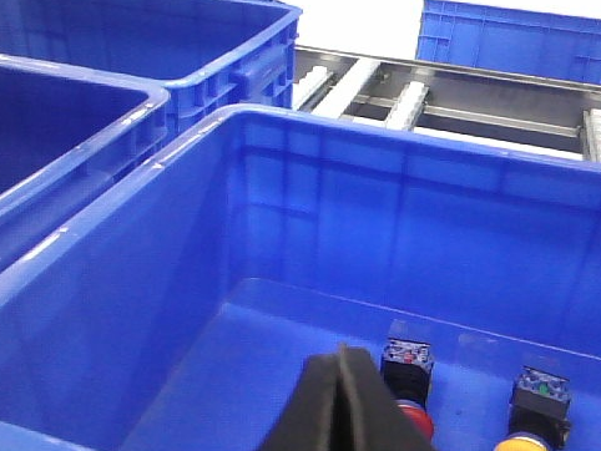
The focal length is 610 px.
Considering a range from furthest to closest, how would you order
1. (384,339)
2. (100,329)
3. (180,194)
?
(384,339), (180,194), (100,329)

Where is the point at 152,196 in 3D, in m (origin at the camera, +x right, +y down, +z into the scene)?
(-0.086, -0.017, 0.362)

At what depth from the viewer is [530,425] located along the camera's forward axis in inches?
14.95

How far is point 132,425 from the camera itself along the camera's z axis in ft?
1.288

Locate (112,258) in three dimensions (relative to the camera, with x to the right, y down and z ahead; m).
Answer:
(-0.100, 0.018, 0.334)

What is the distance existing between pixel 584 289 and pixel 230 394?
0.860 ft

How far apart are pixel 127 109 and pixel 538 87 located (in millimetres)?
791

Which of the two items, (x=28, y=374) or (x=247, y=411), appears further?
(x=247, y=411)

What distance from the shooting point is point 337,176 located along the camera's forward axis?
0.453 meters

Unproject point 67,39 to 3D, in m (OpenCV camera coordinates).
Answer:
(-0.315, -0.253, 0.860)

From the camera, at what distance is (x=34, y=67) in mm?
497

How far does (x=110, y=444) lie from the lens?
0.369 meters

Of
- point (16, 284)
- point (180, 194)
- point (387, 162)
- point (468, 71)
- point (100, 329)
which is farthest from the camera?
point (468, 71)

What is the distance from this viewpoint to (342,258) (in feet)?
1.604

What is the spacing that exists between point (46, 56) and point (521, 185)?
0.724 meters

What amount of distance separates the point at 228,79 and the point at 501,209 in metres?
0.286

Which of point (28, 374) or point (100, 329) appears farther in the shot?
point (100, 329)

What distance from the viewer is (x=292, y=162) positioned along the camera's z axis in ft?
1.512

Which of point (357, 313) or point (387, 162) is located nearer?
point (387, 162)

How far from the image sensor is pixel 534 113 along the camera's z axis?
3.464 feet

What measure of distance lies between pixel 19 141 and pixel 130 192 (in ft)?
0.803

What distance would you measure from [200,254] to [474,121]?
2.519 feet

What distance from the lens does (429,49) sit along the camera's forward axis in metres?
1.136
